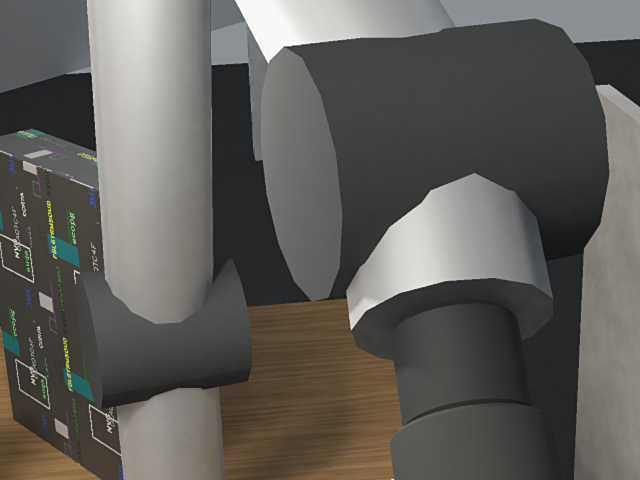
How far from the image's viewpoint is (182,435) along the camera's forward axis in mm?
892

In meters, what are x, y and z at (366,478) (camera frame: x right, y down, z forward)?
(0.039, 0.198, 1.063)

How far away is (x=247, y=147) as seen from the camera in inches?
174.44

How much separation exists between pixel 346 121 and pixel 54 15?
518.2 cm

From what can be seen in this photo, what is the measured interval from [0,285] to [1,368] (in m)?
0.184

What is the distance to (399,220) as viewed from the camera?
445 millimetres

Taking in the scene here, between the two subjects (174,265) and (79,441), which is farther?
(79,441)

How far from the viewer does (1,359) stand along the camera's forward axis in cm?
129.4

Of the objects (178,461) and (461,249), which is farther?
(178,461)

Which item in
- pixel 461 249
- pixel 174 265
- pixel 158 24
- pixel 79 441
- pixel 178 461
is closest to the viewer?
pixel 461 249

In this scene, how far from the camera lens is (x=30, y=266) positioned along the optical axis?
106.5 cm

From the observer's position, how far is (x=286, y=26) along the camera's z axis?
503 millimetres

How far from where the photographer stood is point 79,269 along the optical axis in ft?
3.289

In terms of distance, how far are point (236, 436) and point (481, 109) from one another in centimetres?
72.9

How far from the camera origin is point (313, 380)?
1.229 metres

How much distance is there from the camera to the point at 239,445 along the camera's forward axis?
3.673ft

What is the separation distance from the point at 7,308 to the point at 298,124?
71.2 centimetres

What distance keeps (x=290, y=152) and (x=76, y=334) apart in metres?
0.594

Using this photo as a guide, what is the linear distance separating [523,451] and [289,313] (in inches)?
38.06

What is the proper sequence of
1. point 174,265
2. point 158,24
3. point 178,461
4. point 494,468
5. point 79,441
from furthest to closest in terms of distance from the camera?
point 79,441 → point 178,461 → point 174,265 → point 158,24 → point 494,468

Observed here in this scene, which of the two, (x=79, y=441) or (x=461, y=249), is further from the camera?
(x=79, y=441)

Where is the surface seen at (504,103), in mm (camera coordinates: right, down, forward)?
(65, -48, 455)

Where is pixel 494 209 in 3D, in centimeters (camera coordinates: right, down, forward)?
(6.1, -1.1, 44.6)
